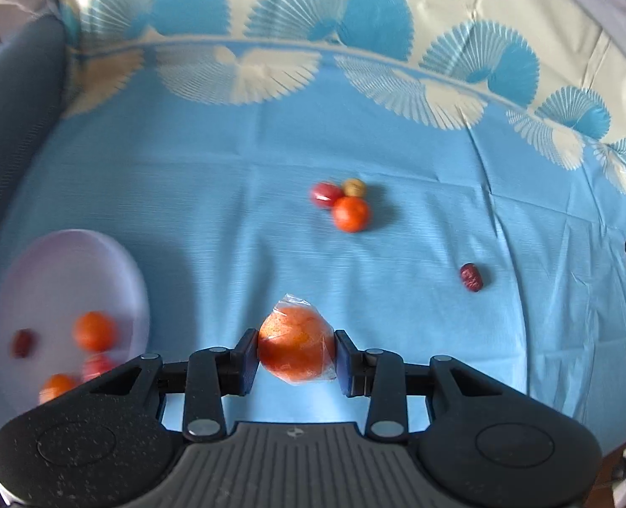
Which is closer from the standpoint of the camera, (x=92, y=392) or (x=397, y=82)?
(x=92, y=392)

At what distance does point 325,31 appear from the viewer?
40.7cm

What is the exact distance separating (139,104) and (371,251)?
14.91 inches

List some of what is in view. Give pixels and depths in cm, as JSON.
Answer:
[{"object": "blue tablecloth", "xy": [223, 216], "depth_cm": 30.6}, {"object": "yellowish fruit", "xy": [355, 188], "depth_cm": 31.6}, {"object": "white plate", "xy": [76, 271], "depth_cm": 24.6}, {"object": "red fruit", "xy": [324, 194], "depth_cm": 30.9}, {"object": "lone dark red date", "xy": [472, 277], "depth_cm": 29.5}]

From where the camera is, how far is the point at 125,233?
0.284 meters

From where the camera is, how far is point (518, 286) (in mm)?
312

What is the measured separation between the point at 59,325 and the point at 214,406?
273 mm

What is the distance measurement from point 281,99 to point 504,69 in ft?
1.410

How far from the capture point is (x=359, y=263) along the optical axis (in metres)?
0.302

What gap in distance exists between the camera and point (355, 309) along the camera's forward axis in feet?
0.922

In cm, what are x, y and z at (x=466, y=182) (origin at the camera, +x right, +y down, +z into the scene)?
(20.0, -9.3, 36.5)

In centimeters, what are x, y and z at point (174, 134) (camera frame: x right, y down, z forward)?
(-17.2, -15.1, 34.5)

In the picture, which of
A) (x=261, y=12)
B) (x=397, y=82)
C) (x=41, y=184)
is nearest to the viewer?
(x=41, y=184)

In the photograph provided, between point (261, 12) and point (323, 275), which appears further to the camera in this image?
point (261, 12)

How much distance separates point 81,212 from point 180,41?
32.1 cm

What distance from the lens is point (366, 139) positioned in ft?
1.228

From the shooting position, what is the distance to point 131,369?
0.264ft

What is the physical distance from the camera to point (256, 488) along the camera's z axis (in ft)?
0.138
